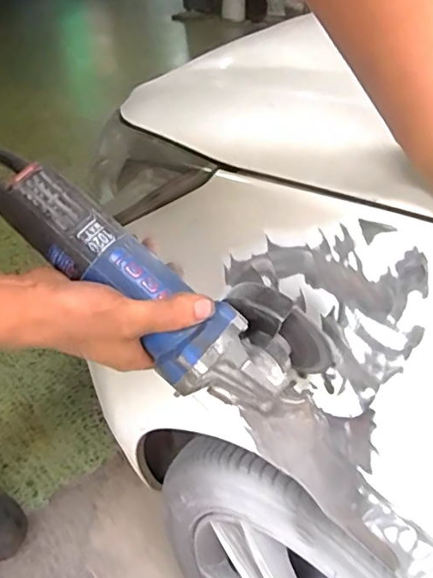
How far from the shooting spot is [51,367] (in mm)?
1373

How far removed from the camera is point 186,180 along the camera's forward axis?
0.548 m

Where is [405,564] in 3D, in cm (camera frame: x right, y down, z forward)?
(14.4, 21.0, 40.2)

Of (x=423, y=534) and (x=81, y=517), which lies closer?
(x=423, y=534)

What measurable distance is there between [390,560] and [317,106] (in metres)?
0.413

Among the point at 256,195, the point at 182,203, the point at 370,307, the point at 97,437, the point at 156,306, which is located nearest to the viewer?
the point at 156,306

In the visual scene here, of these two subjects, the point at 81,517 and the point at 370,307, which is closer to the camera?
the point at 370,307

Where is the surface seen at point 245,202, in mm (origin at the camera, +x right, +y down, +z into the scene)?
(26, -80, 498)

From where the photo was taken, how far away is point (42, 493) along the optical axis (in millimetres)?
1087

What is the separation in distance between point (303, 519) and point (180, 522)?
0.305 m

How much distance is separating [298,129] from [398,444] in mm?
306

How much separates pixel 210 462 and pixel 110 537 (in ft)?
1.674

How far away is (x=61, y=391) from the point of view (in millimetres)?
1317

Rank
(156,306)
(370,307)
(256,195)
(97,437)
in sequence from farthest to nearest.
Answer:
(97,437)
(256,195)
(370,307)
(156,306)

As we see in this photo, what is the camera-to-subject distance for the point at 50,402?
1.292 m

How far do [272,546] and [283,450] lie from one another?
8.79 inches

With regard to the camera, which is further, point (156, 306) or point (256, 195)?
point (256, 195)

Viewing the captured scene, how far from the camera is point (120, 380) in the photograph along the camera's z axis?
716 millimetres

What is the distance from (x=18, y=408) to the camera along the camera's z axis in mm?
1280

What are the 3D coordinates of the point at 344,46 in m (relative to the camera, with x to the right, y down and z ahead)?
(0.083, -0.158, 0.357)

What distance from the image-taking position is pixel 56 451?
3.864 ft

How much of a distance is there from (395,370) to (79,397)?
1.035m

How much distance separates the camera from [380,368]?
1.348 ft
